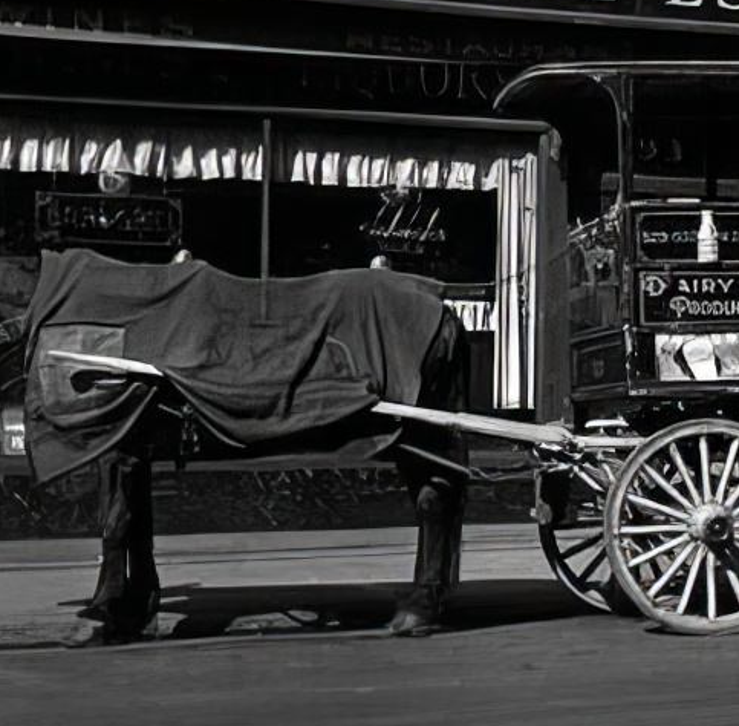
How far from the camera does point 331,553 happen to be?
47.4 ft

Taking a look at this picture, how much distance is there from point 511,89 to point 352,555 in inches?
154

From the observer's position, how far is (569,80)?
11.4 metres

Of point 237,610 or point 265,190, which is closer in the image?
point 237,610

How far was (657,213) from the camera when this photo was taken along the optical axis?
35.3ft

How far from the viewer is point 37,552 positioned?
14540 millimetres

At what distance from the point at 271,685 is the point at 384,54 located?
7.31m

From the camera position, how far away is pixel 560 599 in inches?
488

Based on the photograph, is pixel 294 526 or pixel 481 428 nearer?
pixel 481 428

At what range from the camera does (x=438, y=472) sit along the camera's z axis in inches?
430

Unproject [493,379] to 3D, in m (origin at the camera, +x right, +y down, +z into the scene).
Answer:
(0.92, 0.12, 16.40)

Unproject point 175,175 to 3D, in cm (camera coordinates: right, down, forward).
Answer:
(-135, -131, 1549)

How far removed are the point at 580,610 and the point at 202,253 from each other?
488 centimetres

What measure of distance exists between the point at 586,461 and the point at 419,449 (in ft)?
2.95

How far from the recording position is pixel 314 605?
11.9 meters

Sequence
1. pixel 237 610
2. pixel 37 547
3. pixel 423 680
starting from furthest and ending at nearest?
pixel 37 547 > pixel 237 610 > pixel 423 680

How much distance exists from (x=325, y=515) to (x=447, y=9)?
3.71 m

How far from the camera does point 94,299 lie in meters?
10.6

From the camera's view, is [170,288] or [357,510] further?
[357,510]

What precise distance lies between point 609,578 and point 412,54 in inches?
208

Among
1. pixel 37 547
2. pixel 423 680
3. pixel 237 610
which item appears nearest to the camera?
pixel 423 680

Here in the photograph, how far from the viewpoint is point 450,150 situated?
1619cm

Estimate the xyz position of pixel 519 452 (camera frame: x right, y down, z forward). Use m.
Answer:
(1.10, 0.66, 16.29)
